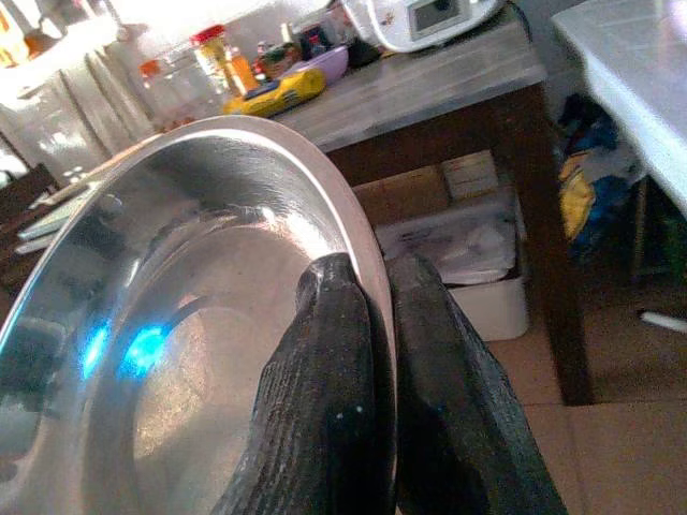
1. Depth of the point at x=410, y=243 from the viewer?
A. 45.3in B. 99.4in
A
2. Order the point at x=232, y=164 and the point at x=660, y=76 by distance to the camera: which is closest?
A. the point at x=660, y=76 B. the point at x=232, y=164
B
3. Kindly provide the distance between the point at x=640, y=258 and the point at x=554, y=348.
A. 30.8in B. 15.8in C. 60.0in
B
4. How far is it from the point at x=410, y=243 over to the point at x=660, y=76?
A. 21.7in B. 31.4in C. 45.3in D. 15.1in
B
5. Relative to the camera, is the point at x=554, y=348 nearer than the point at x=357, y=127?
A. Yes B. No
B
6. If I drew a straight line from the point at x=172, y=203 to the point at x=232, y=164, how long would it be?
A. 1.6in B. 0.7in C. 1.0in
A
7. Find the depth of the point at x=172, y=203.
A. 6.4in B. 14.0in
A
